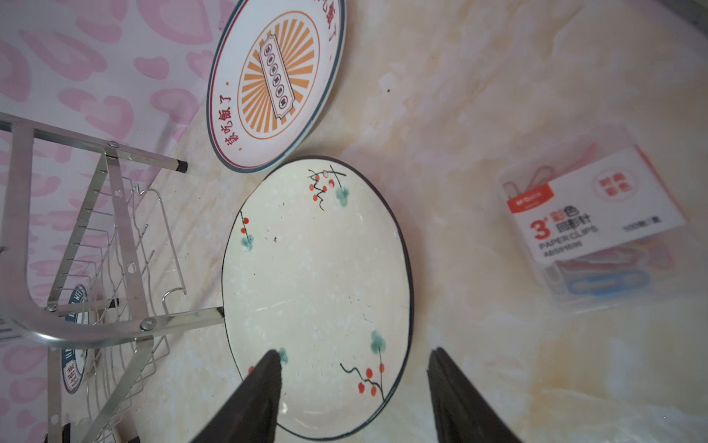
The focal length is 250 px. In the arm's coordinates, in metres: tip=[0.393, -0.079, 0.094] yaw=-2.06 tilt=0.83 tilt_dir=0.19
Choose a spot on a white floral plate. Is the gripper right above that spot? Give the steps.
White floral plate: at (318, 283)
Spot straight below the gripper: (409, 327)
Error right in the image ≈ -0.086 m
Error up in the image ≈ 0.020 m
Image right, in the arm's axes = (cos(yaw), sin(yaw)) = (cos(-2.06), sin(-2.06)) = (-0.470, -0.883)
Image up, in the arm's axes = (-sin(yaw), cos(yaw)) = (0.883, -0.470)
Move = error right × image right + error up × image up = -0.086 × (-0.470, -0.883) + 0.020 × (0.883, -0.470) = (0.058, 0.067) m
New position = tip + move = (0.393, -0.079) + (0.058, 0.067) = (0.451, -0.012) m
Length of the move = √(0.058² + 0.067²) = 0.089 m
Lined up (within 0.02 m)? 0.089 ≥ 0.02, so no
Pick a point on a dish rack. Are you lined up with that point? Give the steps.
Dish rack: at (121, 340)
Spot straight below the gripper: (409, 327)
Error right in the image ≈ -0.198 m
Error up in the image ≈ -0.018 m
Image right, in the arm's axes = (cos(yaw), sin(yaw)) = (cos(-2.06), sin(-2.06)) = (-0.470, -0.883)
Image up, in the arm's axes = (-sin(yaw), cos(yaw)) = (0.883, -0.470)
Move = error right × image right + error up × image up = -0.198 × (-0.470, -0.883) + (-0.018) × (0.883, -0.470) = (0.077, 0.183) m
New position = tip + move = (0.393, -0.079) + (0.077, 0.183) = (0.470, 0.104) m
Length of the move = √(0.077² + 0.183²) = 0.199 m
Lined up (within 0.02 m)? 0.199 ≥ 0.02, so no
